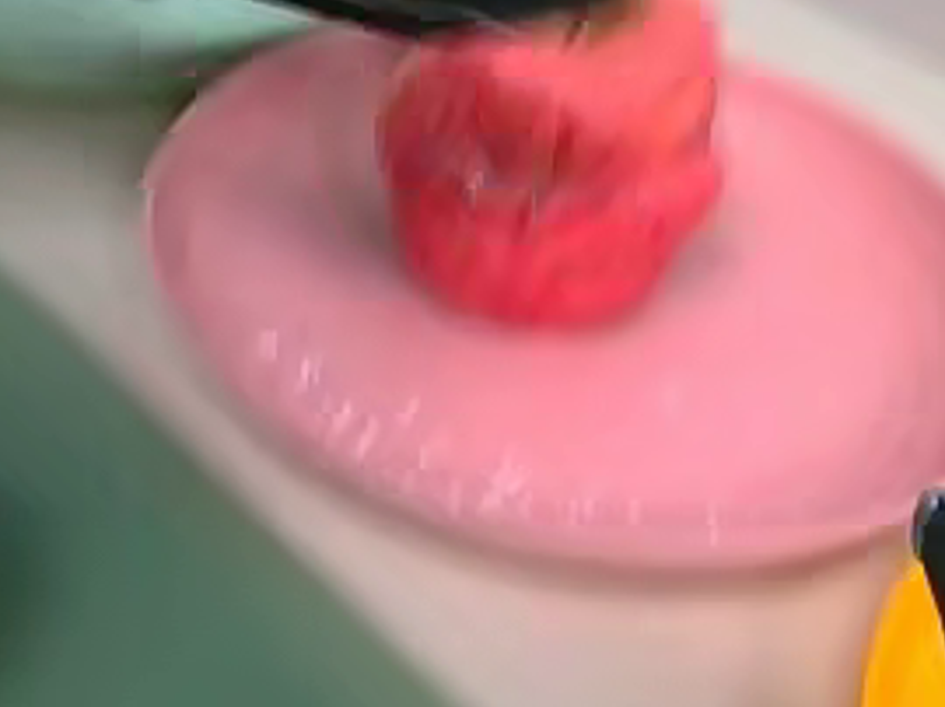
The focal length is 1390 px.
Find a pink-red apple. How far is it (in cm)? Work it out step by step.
Location: (551, 141)
Edges: (394, 222), (716, 125)
Span in pixels = √((716 - 394)² + (222 - 125)²) = 336 px
Physical span ≈ 7.1 cm
Distance from the camera = focal length × physical span / span in pixels = 1390 × 7.1 / 336 = 29.4 cm
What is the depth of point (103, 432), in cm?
27.7
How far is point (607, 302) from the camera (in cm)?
30.7
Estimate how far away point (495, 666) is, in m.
0.245
